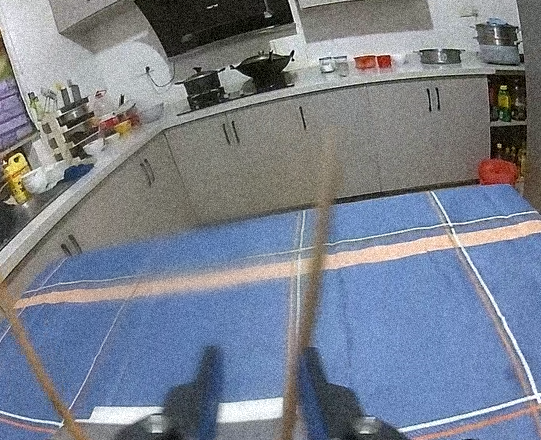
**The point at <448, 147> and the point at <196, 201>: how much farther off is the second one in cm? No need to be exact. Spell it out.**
thirty-one centimetres

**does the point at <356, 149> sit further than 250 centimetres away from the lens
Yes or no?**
no

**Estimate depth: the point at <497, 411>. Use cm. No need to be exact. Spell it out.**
eighteen centimetres

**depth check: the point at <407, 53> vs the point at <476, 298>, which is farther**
the point at <407, 53>

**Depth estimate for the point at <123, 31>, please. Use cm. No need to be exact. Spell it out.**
two hundred eighteen centimetres

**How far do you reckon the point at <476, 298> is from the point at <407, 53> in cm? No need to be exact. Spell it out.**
two hundred thirty-seven centimetres

